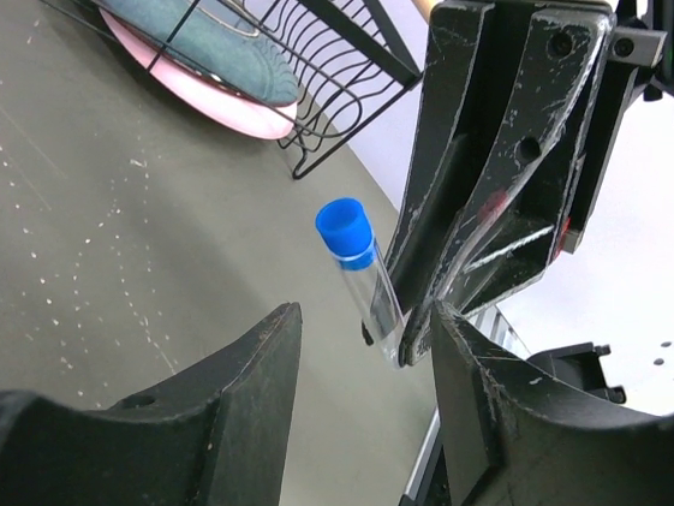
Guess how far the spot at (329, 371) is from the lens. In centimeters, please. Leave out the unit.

36.6

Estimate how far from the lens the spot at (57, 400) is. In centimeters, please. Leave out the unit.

22.4

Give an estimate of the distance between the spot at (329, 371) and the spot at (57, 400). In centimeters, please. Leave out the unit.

19.1

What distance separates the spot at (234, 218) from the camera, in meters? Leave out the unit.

0.381

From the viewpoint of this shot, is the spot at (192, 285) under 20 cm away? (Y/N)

N

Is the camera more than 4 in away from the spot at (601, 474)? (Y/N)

N

